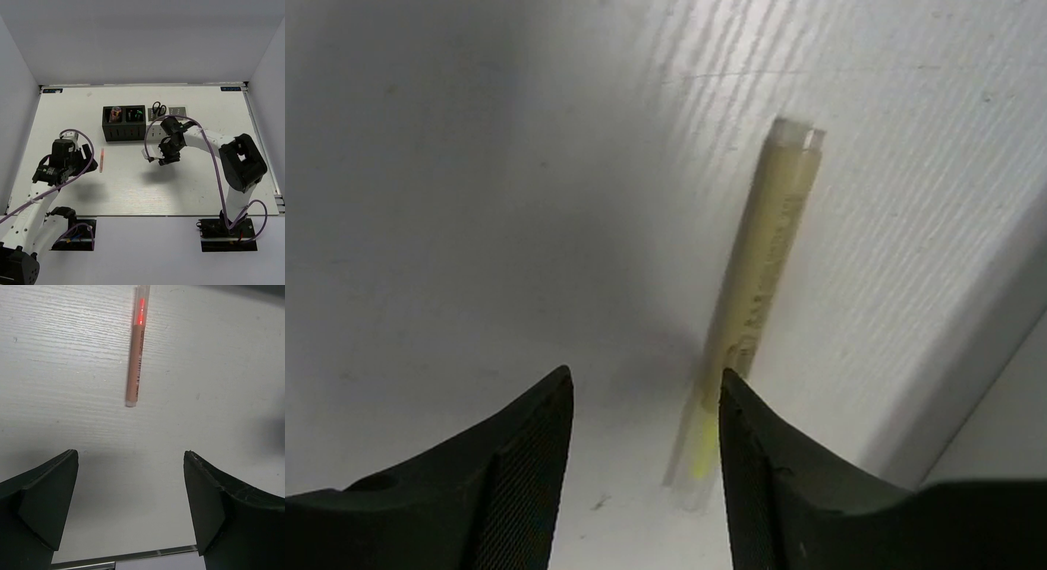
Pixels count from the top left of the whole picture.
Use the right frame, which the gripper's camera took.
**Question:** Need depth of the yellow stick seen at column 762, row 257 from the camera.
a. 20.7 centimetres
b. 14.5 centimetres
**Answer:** b. 14.5 centimetres

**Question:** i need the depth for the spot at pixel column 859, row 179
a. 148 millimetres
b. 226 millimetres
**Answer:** a. 148 millimetres

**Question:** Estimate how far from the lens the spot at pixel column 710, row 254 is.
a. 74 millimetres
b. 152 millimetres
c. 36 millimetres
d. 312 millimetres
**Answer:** b. 152 millimetres

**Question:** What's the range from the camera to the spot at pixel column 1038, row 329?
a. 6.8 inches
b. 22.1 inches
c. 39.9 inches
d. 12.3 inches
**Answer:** a. 6.8 inches

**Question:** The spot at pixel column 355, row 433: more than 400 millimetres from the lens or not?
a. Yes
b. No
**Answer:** b. No

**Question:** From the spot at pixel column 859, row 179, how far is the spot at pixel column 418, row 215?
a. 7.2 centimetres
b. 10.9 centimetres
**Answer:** b. 10.9 centimetres

